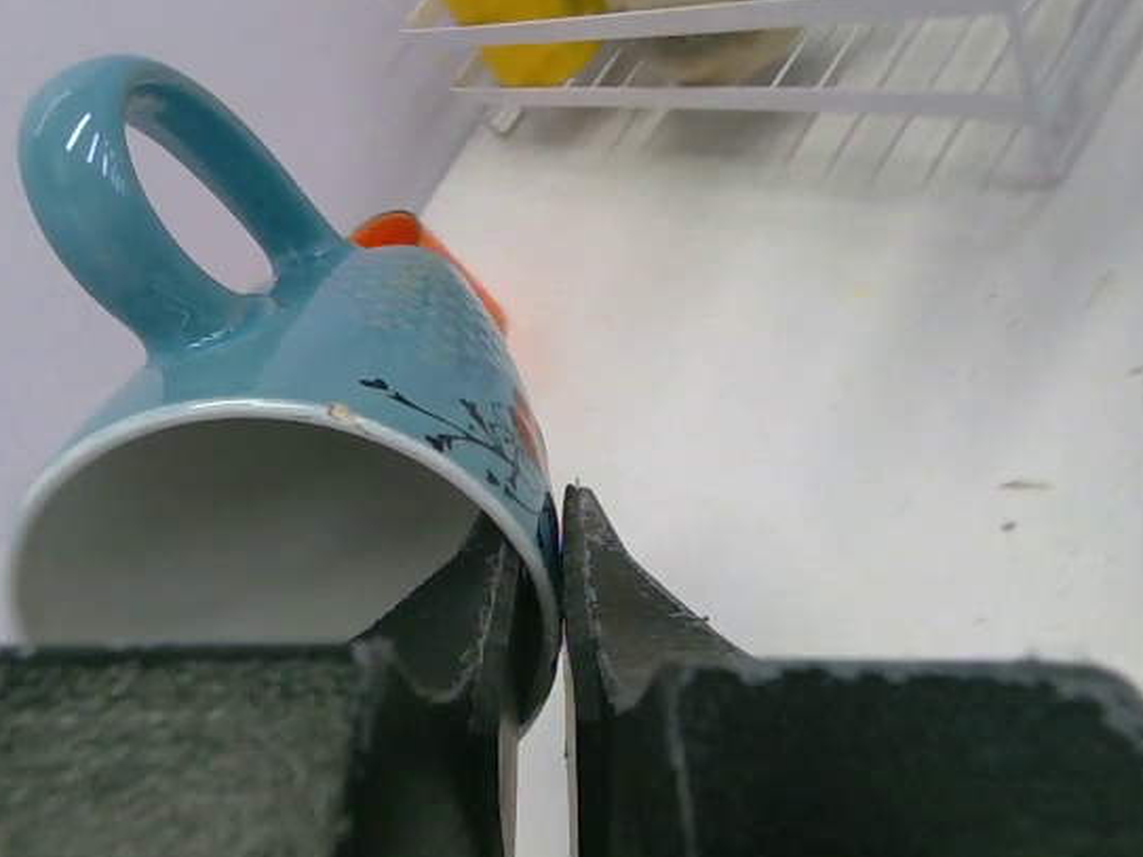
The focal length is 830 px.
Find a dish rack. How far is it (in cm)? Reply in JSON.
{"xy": [998, 9], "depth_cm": 28.1}
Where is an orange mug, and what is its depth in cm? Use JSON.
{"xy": [397, 229], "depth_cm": 48.0}
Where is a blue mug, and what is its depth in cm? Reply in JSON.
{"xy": [323, 526], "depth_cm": 16.7}
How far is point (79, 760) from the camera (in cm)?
3.2
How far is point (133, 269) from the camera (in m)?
0.11
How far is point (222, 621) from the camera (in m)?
0.15
